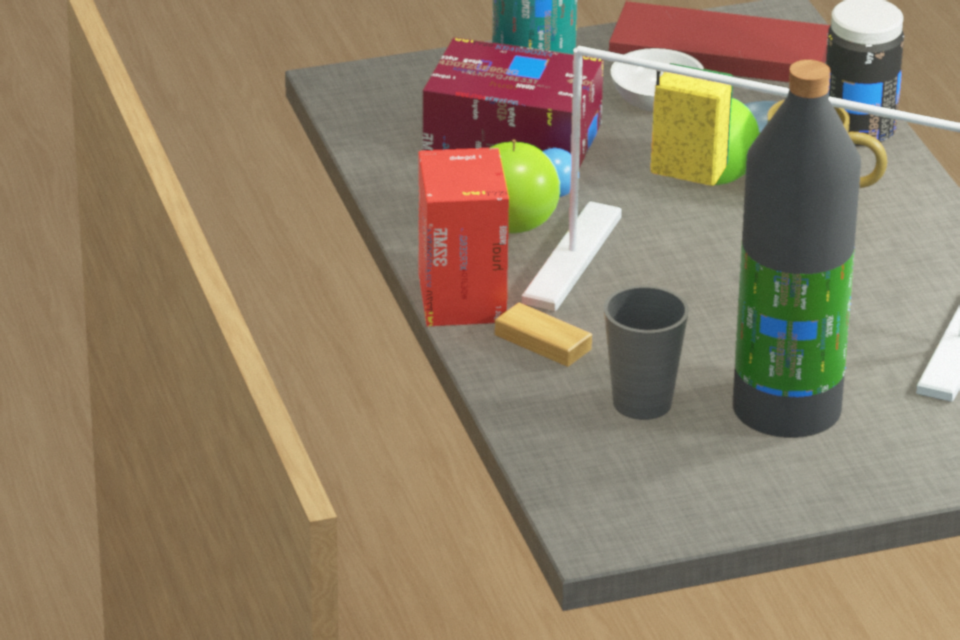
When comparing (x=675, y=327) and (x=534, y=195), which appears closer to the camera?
(x=675, y=327)

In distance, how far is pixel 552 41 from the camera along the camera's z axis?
331.6cm

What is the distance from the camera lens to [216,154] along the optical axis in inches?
178.44

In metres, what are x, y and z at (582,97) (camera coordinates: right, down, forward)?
(0.090, -0.195, 3.241)

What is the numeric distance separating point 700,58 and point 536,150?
1.000ft

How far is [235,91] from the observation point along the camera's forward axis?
466.0cm

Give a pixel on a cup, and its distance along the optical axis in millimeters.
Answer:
(644, 348), 2905 millimeters

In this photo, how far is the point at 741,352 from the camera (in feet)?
9.585

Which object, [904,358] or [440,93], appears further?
[440,93]

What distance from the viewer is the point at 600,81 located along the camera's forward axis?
330.2 centimetres

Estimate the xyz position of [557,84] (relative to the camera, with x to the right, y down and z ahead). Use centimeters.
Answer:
(6.8, -20.8, 326.0)

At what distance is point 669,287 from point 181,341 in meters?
0.415

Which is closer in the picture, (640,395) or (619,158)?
(640,395)

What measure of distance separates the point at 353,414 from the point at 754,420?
119.2cm

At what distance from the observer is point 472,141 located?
10.713 ft

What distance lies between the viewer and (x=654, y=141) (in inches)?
120.00

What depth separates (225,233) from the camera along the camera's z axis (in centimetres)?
438.2

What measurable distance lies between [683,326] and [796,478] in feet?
0.489

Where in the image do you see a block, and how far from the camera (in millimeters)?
(543,334), 3023 millimeters
